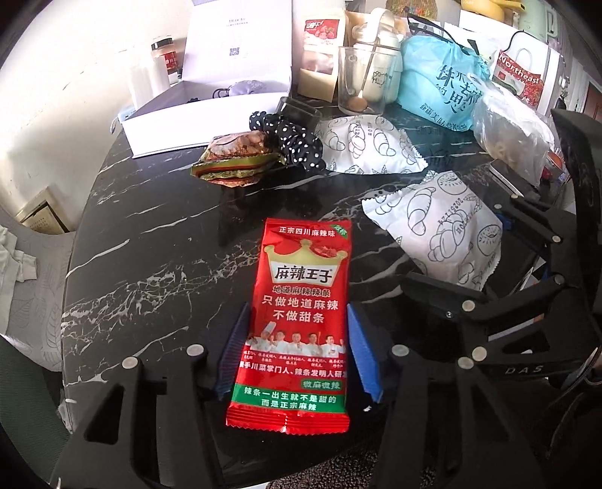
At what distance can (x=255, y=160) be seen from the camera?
169 mm

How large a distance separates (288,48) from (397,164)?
0.36m

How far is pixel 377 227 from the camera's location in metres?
0.17

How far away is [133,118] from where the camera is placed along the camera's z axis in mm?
209

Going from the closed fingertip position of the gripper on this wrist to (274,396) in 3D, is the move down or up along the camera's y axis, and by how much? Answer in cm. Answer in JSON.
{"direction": "down", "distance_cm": 3.8}

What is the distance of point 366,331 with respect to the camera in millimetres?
91

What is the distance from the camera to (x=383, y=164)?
189 mm

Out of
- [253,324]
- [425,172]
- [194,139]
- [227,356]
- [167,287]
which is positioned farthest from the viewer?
[194,139]

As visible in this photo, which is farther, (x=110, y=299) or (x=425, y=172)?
(x=425, y=172)

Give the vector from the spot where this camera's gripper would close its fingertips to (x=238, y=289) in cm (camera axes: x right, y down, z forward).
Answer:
(-3.7, -0.6, 0.9)

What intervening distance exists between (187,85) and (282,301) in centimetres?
47.9

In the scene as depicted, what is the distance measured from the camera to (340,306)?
0.12m

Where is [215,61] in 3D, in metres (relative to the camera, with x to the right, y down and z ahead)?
(-0.166, -0.365, 0.336)

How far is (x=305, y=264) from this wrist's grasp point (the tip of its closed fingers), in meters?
0.02

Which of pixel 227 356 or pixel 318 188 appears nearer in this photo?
pixel 227 356

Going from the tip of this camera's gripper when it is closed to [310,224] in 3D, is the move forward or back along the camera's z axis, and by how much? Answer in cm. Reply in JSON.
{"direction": "forward", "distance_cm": 2.8}

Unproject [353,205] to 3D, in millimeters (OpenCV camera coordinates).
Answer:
(46, -31, 187)

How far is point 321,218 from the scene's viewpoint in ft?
0.58

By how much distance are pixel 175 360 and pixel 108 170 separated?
33.0 cm

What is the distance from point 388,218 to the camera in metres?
0.14

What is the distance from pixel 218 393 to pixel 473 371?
89 millimetres

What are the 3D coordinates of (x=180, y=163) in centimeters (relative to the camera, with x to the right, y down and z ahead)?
(-13.6, -9.3, 23.3)

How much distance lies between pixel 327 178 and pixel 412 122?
25.1 centimetres

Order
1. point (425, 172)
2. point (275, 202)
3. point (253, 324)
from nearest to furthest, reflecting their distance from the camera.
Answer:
point (253, 324) < point (275, 202) < point (425, 172)

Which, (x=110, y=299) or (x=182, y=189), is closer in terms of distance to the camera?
(x=110, y=299)

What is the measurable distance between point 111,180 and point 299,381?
12.51 inches

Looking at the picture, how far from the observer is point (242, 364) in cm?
10.2
